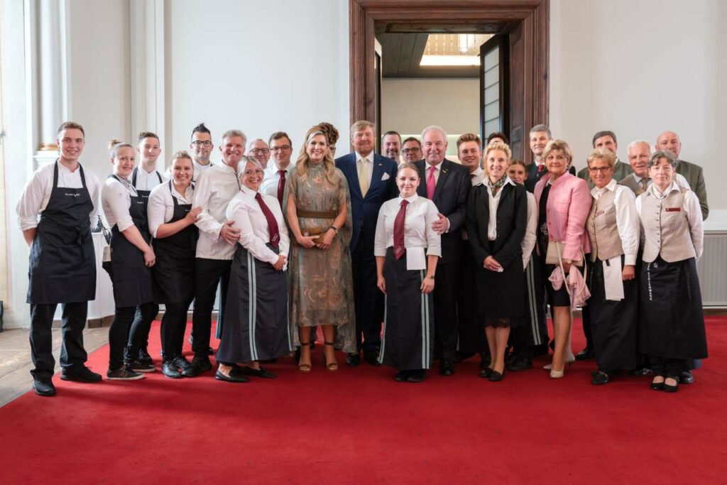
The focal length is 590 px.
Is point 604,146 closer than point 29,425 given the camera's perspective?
No

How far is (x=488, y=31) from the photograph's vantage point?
6.31 m

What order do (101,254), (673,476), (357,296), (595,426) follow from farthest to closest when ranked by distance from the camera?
(101,254) → (357,296) → (595,426) → (673,476)

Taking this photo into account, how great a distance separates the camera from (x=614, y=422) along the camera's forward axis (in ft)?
9.05

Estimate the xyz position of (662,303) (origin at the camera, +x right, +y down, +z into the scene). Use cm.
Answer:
(168, 34, 333)

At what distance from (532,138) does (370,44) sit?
235 centimetres

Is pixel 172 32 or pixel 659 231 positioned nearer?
pixel 659 231

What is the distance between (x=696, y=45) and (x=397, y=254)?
4.37 metres

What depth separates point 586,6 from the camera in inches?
232

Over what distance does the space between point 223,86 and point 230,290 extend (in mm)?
3154

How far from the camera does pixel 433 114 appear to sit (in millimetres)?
13617

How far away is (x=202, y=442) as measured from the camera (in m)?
2.53

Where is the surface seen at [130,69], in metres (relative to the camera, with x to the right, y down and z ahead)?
(-2.32, -1.72, 5.89)

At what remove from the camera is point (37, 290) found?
3215mm

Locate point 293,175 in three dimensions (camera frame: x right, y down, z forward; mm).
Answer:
(-436, -420, 3688)

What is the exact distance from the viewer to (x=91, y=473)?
7.27ft

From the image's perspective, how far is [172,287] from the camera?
11.7 feet

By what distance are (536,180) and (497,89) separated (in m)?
2.90

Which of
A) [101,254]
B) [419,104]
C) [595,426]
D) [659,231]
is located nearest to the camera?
[595,426]

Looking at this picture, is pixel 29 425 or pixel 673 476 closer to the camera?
pixel 673 476

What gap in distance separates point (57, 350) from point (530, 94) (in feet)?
15.7

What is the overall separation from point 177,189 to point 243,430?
5.19 ft

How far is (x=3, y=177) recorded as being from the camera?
16.6ft
